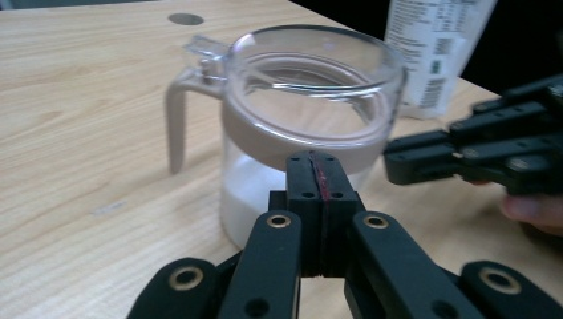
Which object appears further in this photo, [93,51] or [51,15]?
[51,15]

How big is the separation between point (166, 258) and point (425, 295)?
0.472 ft

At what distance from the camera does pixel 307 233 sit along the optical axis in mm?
80

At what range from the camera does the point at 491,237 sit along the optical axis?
20.9cm

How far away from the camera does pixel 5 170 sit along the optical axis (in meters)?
0.182

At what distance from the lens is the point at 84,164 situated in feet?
0.643

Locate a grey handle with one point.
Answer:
[177,122]

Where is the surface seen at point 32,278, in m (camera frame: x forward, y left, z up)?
(0.140, 0.122, -0.058)

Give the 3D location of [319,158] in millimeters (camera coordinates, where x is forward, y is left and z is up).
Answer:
(103, -13, 0)

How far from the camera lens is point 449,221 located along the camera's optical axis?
0.214 m

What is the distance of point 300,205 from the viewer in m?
0.079

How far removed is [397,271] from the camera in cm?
5.5

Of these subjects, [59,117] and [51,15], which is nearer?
[59,117]

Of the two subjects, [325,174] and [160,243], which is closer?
[325,174]

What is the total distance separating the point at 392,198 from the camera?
0.726ft

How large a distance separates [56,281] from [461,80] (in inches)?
19.44

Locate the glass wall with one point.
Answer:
(359, 157)

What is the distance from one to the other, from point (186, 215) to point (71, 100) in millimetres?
159

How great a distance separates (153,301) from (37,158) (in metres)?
0.203
